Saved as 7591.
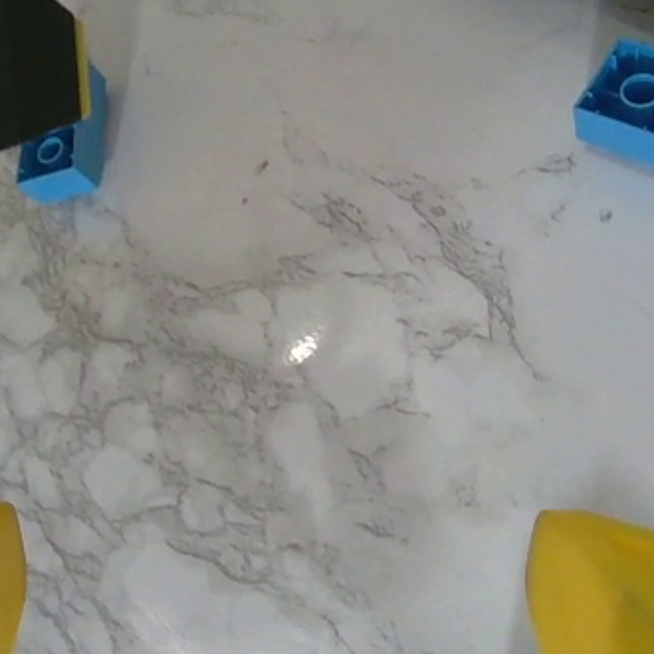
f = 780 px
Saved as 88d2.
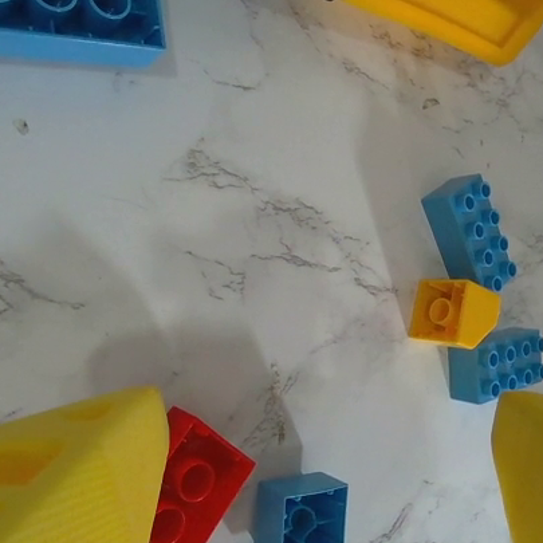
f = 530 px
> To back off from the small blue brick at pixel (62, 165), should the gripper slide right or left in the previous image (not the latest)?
right
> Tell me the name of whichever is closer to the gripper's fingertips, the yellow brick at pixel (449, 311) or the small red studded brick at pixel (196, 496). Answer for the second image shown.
the small red studded brick
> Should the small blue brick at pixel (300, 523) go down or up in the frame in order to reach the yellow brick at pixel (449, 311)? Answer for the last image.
up
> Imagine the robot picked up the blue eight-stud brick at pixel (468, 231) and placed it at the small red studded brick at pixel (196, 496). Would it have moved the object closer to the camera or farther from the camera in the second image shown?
closer
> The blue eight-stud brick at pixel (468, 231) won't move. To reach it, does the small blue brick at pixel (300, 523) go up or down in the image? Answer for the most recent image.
up
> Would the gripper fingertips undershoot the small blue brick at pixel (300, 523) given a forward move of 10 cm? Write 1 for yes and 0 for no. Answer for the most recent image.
0
